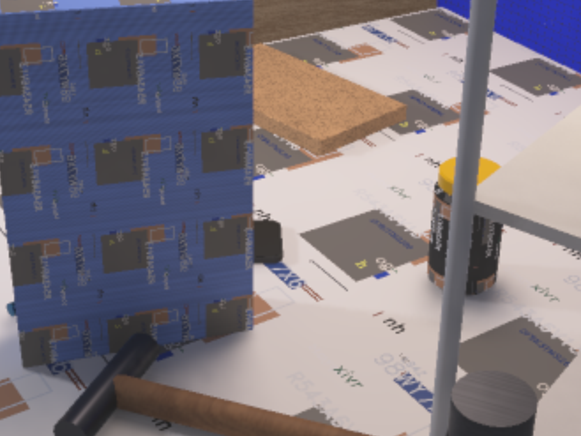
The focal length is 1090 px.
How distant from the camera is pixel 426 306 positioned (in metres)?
0.96

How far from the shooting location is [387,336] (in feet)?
3.03

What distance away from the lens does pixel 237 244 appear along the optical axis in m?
0.88

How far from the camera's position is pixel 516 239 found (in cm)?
106.0

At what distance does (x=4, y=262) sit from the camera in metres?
1.02

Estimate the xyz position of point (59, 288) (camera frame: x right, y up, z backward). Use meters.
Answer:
(-0.175, -0.053, -0.860)

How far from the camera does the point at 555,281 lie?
1.00 metres

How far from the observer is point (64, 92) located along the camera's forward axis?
782mm

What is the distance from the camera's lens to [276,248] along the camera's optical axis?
3.370 ft

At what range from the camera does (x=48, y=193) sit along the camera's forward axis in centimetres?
81.8
